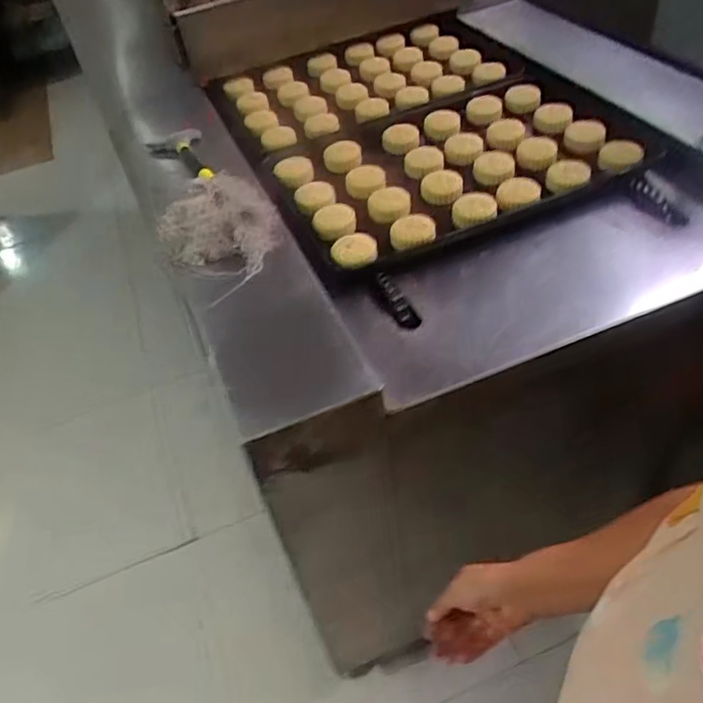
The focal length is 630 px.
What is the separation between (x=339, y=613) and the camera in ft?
3.461

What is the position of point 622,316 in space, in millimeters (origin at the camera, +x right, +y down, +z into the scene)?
(370, -48, 859)

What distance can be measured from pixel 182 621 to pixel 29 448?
3.338ft

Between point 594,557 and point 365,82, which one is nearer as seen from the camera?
point 594,557

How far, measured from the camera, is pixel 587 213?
1009 mm

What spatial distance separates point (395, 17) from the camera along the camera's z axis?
156.0cm

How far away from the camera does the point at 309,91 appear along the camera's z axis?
1423 mm

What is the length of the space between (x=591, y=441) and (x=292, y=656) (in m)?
1.007

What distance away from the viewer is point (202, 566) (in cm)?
159.1

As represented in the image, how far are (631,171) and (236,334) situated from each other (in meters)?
0.706

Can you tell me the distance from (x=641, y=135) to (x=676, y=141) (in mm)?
62

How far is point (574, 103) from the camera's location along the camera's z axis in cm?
122.2

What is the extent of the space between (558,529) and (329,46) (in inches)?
48.02

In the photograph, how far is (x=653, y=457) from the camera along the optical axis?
950mm

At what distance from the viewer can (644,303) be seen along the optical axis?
867 millimetres

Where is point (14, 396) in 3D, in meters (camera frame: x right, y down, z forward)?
(-1.190, 0.157, 2.218)

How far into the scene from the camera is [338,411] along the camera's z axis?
733 mm

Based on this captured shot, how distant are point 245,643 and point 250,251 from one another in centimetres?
106.5

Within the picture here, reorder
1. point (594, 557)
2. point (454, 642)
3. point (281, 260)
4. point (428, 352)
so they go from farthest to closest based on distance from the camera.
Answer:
point (281, 260) > point (428, 352) > point (454, 642) > point (594, 557)

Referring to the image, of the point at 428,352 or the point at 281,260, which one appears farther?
the point at 281,260

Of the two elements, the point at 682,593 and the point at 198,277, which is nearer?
the point at 682,593

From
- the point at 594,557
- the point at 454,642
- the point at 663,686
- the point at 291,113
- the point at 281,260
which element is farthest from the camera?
the point at 291,113

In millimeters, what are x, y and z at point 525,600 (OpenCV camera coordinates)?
(165, 237, 597)
